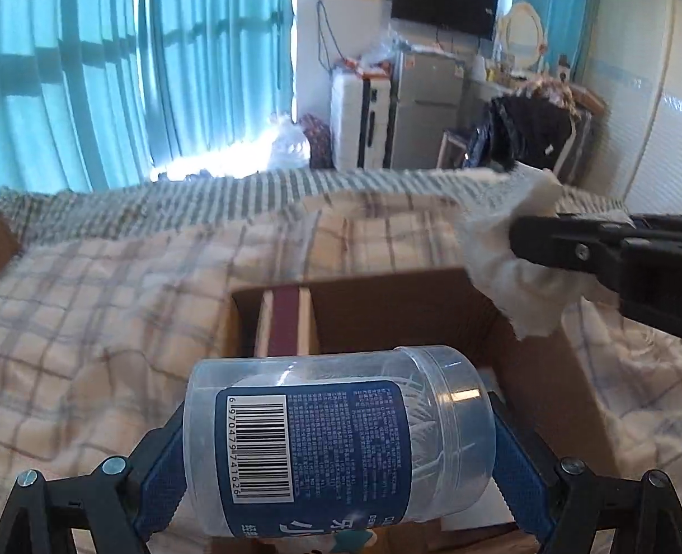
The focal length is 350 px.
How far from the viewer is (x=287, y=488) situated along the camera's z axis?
0.074 meters

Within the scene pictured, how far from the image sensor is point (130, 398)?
21.7 cm

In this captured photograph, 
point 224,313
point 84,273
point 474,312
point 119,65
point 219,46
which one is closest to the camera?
point 224,313

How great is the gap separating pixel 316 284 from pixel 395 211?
23.9cm

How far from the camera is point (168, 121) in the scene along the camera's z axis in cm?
185.8

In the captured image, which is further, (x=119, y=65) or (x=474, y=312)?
(x=119, y=65)

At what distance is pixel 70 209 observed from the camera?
1.485 feet

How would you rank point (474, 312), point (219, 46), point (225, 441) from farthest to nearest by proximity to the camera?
point (219, 46)
point (474, 312)
point (225, 441)

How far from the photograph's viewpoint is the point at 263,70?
1884 mm

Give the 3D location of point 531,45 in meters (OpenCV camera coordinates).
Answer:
(1.320, -1.664, 1.735)

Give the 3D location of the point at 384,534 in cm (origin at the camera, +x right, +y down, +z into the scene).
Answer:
(3.1, 18.1, 19.1)

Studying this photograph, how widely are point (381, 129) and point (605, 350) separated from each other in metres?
1.758

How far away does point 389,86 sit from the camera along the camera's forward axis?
1626 millimetres

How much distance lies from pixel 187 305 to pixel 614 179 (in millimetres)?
2780

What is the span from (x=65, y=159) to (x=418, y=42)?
79.10 inches

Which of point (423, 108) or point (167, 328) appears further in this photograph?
point (423, 108)

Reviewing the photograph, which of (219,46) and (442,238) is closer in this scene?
(442,238)

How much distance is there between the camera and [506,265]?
0.443 ft

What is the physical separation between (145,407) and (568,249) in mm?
272

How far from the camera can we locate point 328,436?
0.080 meters

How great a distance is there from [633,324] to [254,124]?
2.295 metres

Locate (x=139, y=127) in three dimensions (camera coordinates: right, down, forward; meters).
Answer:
(-1.166, -0.890, 1.618)

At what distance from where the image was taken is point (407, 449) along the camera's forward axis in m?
0.080
